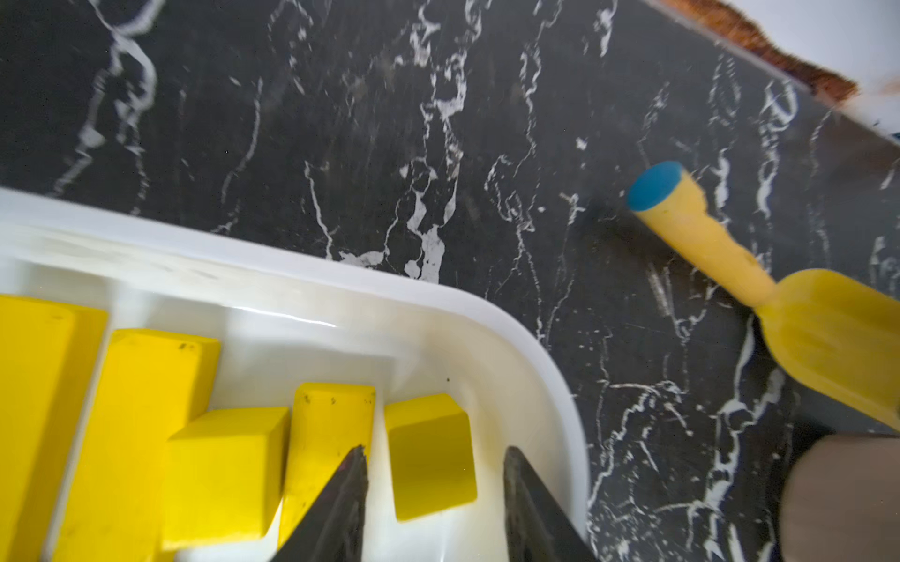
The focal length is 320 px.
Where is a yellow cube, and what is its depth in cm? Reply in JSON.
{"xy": [427, 457], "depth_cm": 10.9}
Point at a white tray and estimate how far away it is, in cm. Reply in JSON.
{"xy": [526, 340], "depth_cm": 8.8}
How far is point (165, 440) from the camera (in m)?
0.108
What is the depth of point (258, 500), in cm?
10.0
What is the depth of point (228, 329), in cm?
12.6
